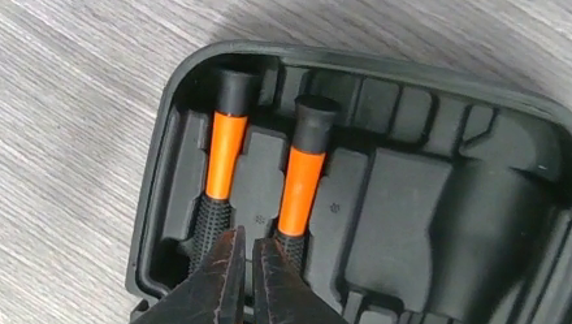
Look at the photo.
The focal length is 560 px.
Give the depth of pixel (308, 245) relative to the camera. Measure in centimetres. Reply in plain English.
Pixel (308, 245) has a depth from the camera of 20.7 cm.
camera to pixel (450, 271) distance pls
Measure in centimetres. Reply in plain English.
Looking through the camera, pixel (450, 271) is about 20.7 cm away.
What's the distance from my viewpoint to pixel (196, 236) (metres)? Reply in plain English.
From the lens, pixel (196, 236) is about 0.213 m away.
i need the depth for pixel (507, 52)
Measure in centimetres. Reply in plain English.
The distance between the lens and pixel (507, 52) is 19.6 cm.
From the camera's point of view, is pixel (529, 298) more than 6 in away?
Yes
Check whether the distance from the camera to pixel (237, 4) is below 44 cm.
Yes
